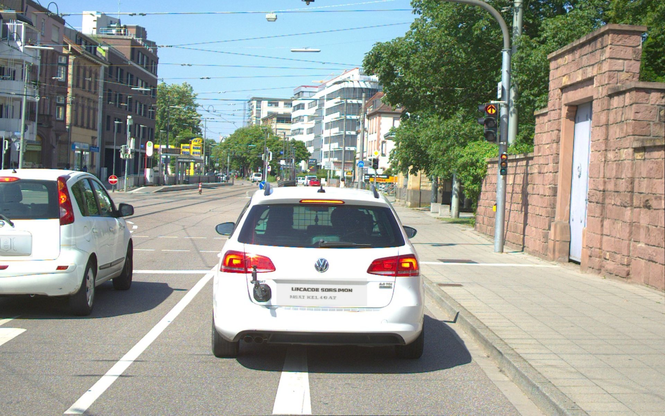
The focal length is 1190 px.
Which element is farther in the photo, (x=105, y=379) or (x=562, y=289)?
(x=562, y=289)

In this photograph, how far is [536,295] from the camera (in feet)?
48.1

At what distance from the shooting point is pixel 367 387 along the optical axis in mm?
8770

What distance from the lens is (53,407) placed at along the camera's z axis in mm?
7920

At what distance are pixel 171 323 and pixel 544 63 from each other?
21.2 m

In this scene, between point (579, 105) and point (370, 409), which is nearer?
point (370, 409)

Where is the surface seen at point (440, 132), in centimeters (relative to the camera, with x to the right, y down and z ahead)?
(471, -303, 5084)

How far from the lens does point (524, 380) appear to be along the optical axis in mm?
8875

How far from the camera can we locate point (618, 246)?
59.3 ft

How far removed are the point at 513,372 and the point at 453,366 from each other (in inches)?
22.9

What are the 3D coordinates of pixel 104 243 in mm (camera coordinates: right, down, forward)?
(-2452, 430, 12911)

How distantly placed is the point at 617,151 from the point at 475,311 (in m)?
6.43

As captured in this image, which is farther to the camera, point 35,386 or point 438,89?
point 438,89

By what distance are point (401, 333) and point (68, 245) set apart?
4623 millimetres

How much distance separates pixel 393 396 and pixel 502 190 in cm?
2300

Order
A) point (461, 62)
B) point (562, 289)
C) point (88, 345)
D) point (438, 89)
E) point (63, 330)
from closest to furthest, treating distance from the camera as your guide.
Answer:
point (88, 345)
point (63, 330)
point (562, 289)
point (461, 62)
point (438, 89)

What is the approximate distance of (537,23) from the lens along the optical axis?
36546 mm

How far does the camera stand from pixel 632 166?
56.8 feet

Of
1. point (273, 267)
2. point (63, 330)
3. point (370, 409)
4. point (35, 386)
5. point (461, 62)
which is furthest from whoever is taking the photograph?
point (461, 62)

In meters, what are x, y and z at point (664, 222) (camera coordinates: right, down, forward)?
(4.44, 0.25, 15.81)

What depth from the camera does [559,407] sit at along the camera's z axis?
25.0 feet

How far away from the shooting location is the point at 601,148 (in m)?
20.5

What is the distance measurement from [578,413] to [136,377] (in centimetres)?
351
